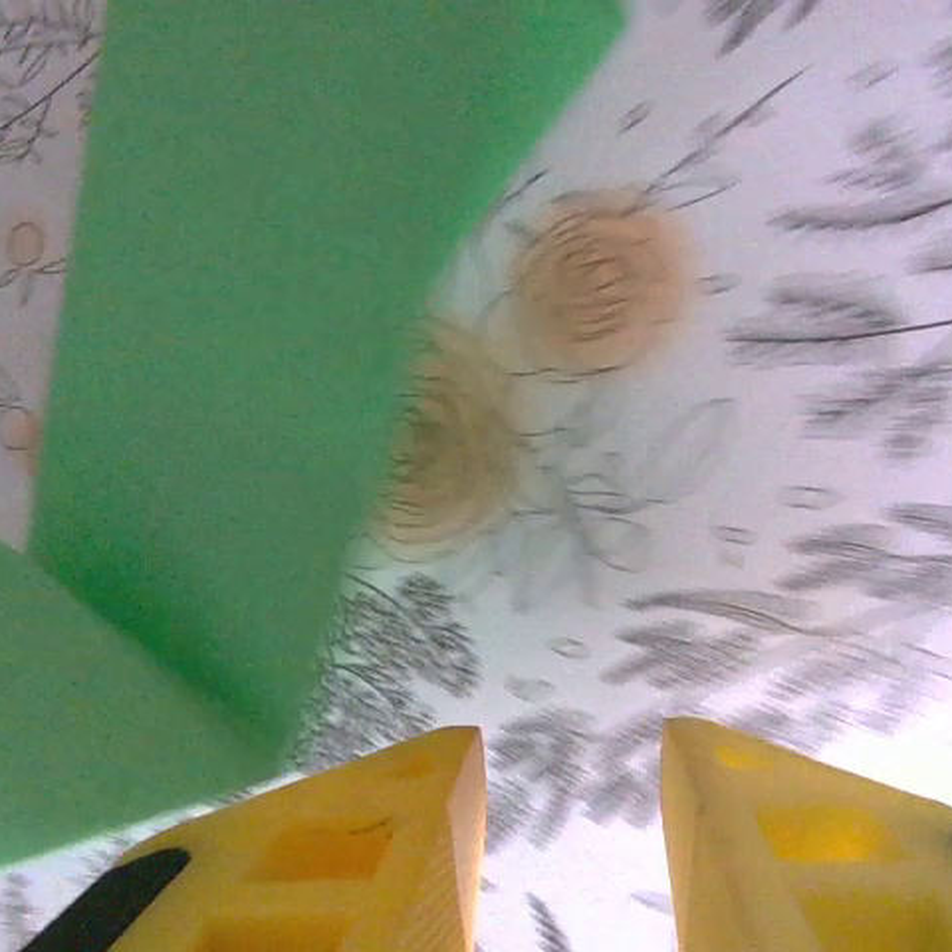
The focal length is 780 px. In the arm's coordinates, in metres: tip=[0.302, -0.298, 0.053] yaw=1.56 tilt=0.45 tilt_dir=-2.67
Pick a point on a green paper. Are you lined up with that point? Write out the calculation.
Green paper: pixel (294, 159)
Spot straight below the gripper: (622, 663)
Gap right in the picture: about -0.056 m
Gap up in the picture: about 0.088 m
Picture right, in the arm's axes = (cos(yaw), sin(yaw)) = (cos(1.56), sin(1.56)) = (0.011, 1.000)
Picture up, in the arm's axes = (-sin(yaw), cos(yaw)) = (-1.000, 0.011)
Move = gap right * picture right + gap up * picture up = -0.056 * (0.011, 1.000) + 0.088 * (-1.000, 0.011) = (-0.089, -0.055) m
Goal = tip + move = (0.302, -0.298) + (-0.089, -0.055) = (0.213, -0.353) m
Distance to move = sqrt((-0.089)^2 + (-0.055)^2) = 0.105 m
Lined up (within 0.02 m)? 0.105 >= 0.02, so no
